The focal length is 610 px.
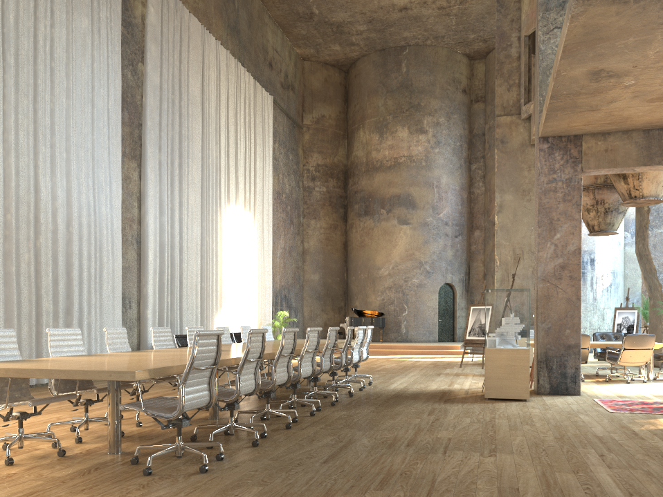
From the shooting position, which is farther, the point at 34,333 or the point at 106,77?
the point at 106,77

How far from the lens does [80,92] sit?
37.3ft

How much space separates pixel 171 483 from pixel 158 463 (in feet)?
2.06

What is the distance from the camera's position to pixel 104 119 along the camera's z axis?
39.4ft

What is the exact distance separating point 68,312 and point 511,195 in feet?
36.6

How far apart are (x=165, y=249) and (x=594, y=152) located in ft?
29.4

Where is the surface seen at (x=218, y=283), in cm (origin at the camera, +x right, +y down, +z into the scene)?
(-304, 95, 1633)

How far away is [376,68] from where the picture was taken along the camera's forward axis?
2463cm

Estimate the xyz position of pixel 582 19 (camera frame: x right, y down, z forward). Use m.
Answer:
(2.29, -2.07, 5.92)

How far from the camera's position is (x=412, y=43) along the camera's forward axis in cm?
2404

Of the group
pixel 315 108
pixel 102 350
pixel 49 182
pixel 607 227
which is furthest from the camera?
pixel 315 108

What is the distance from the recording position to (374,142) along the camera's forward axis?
2430cm

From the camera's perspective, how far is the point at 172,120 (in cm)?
1460

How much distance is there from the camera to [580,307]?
353 inches

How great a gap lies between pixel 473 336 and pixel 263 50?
1224 cm

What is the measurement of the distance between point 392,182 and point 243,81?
7.37 metres

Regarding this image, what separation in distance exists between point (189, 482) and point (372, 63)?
22.7 meters

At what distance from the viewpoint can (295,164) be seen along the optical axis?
78.6 ft

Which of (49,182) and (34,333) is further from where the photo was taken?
(49,182)

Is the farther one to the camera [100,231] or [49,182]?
[100,231]

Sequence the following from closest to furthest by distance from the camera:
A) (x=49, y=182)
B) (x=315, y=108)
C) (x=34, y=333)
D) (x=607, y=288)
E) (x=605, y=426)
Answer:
1. (x=605, y=426)
2. (x=34, y=333)
3. (x=49, y=182)
4. (x=607, y=288)
5. (x=315, y=108)

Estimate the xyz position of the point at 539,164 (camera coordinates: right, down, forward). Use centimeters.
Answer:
(311, -123, 938)

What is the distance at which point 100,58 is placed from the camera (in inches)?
473
